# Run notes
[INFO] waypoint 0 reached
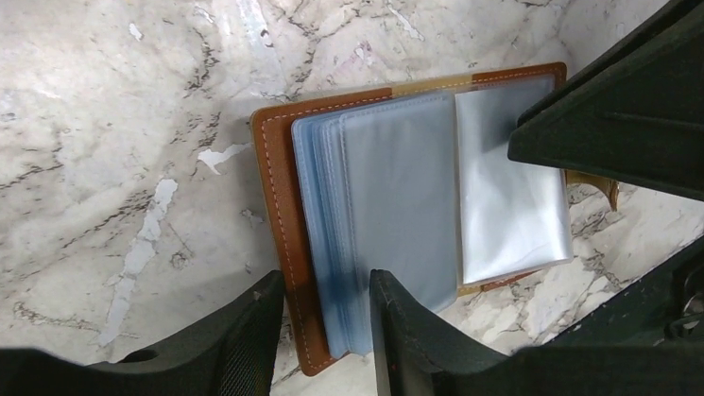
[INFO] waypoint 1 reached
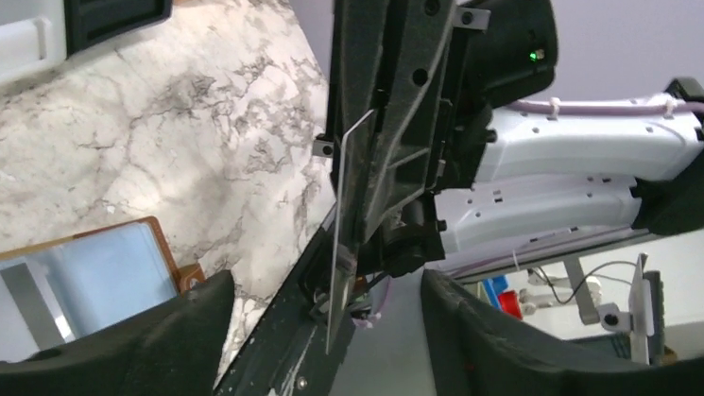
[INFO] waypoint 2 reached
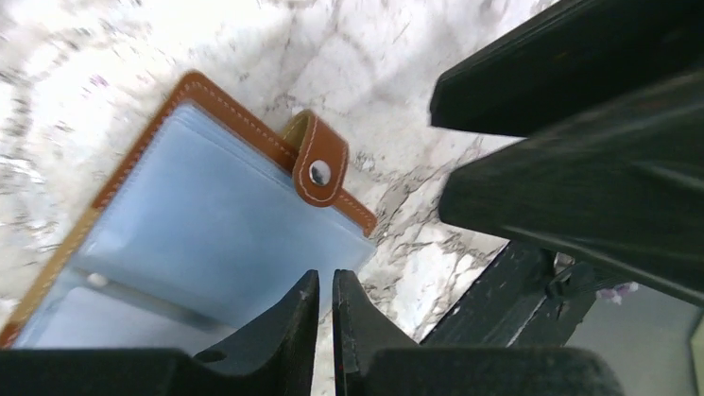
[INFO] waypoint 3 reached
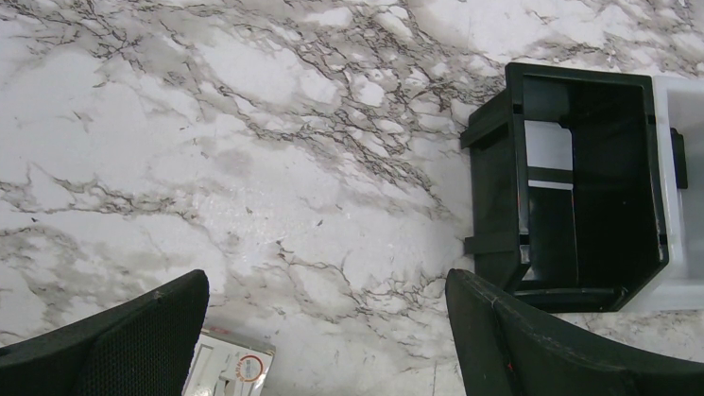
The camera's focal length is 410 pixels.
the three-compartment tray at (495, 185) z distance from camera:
30.1 cm
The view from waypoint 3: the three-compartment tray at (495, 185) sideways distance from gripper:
11.8 cm to the right
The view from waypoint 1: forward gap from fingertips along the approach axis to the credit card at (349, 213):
3.2 cm
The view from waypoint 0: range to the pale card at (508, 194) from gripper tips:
9.9 cm
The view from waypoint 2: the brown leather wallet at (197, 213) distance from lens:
14.4 cm
